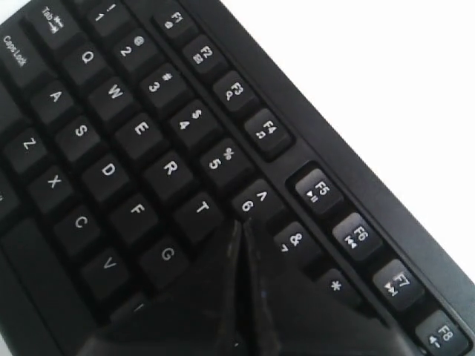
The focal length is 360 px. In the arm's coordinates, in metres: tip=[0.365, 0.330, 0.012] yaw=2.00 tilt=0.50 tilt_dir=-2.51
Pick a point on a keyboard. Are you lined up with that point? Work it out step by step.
Keyboard: at (152, 126)
Spot straight below the gripper: (242, 262)
Error right in the image ≈ -0.035 m
Error up in the image ≈ 0.049 m
Image right, in the arm's axes = (cos(yaw), sin(yaw)) = (cos(2.00), sin(2.00)) = (-0.416, 0.909)
Image up, in the arm's axes = (-sin(yaw), cos(yaw)) = (-0.909, -0.416)
Move = error right × image right + error up × image up = -0.035 × (-0.416, 0.909) + 0.049 × (-0.909, -0.416) = (-0.030, -0.052) m
New position = tip + move = (0.365, 0.330) + (-0.030, -0.052) = (0.335, 0.278) m
Length of the move = √((-0.030)² + (-0.052)²) = 0.060 m
Lined up (within 0.02 m)? 0.060 ≥ 0.02, so no
